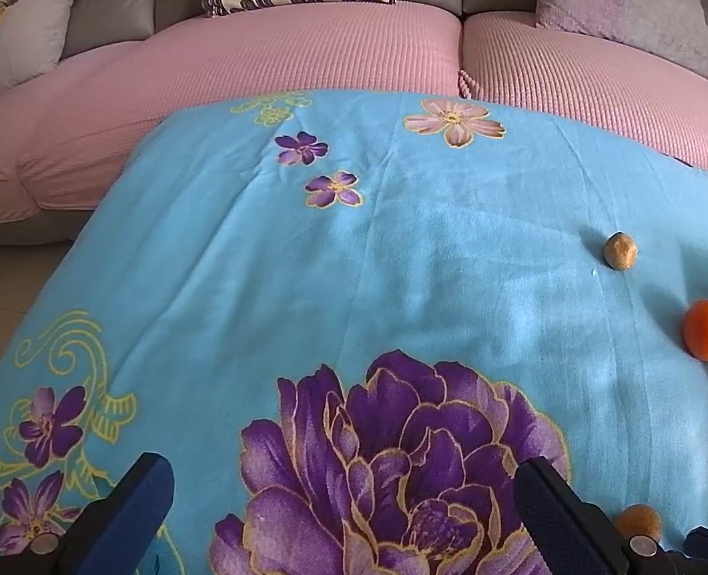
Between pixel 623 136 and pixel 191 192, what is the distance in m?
0.41

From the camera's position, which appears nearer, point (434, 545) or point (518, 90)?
point (434, 545)

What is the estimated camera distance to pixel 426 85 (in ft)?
1.45

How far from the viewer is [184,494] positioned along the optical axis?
16.0 centimetres

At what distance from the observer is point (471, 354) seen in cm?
20.2

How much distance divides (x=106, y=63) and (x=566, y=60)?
859 mm

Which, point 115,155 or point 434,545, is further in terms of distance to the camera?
point 115,155

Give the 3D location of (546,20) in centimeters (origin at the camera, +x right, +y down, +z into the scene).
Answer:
(34.2, -49.1, 56.3)

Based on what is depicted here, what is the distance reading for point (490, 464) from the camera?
0.17 meters

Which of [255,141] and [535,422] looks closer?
[535,422]

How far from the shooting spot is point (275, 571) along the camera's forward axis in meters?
0.14

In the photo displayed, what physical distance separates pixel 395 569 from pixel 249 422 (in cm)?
9.5

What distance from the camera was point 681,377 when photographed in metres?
0.18

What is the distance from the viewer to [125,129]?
1.623 ft

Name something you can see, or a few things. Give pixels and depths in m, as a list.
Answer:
- big purple flower [394,527]: 0.150 m

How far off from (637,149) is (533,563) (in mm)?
376

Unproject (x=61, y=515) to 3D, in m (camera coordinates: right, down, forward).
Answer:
(-0.152, 0.113, 0.146)

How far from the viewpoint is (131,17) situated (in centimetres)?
82.9
